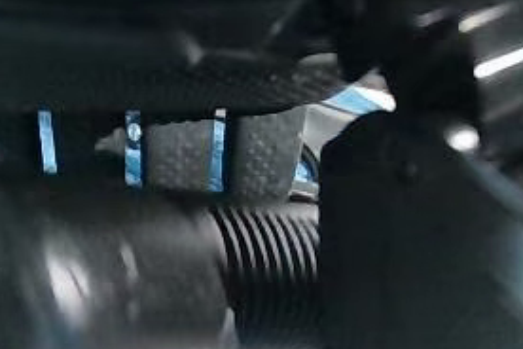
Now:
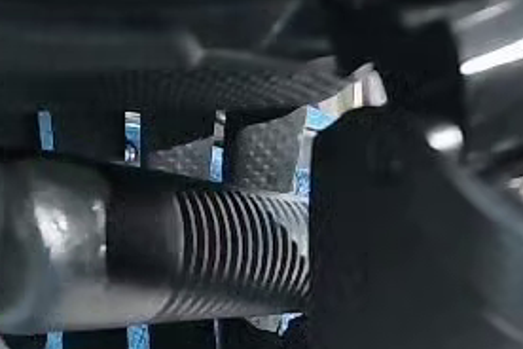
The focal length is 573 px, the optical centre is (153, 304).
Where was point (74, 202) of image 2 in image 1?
moved
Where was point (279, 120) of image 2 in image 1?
on the gripper
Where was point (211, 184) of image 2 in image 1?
on the gripper
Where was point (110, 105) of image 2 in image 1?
on the gripper
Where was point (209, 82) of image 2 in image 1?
on the gripper
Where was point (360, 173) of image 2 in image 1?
on the gripper
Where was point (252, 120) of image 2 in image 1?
on the gripper
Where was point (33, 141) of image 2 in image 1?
on the gripper
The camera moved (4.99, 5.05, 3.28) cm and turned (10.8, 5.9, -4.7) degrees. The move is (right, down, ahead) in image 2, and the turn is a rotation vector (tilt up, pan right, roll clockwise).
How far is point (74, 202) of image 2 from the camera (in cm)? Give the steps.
Same point in image 1: it moved, so can't triangulate
Depth by eye ≈ 8.1 cm
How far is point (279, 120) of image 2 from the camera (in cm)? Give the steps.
Same point in image 1: it moves with the camera, so can't triangulate
Depth by eye ≈ 10.9 cm
